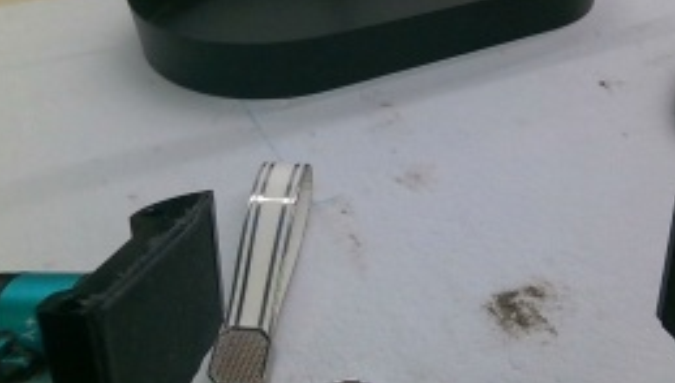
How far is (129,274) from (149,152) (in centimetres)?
19.0

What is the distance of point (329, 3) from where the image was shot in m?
0.36

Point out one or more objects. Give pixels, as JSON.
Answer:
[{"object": "keyring strap", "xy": [267, 235]}]

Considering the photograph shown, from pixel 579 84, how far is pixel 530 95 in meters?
0.03

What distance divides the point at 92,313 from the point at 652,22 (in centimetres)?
36.5

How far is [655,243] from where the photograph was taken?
200mm

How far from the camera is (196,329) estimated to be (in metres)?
0.09

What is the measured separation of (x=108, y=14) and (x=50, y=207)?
0.17m

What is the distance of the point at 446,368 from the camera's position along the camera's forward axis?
16.8cm

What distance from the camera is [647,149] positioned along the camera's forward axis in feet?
0.79

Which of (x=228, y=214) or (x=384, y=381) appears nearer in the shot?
(x=384, y=381)

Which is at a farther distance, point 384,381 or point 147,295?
point 384,381

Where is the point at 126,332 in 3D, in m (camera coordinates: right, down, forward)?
(-0.025, 0.017, 0.070)

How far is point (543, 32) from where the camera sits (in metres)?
0.32

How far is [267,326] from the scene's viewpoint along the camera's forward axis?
17.2cm

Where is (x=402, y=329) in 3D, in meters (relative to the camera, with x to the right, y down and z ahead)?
(0.021, 0.044, 0.179)

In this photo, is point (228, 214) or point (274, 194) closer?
point (274, 194)

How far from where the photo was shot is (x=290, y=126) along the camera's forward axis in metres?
0.26
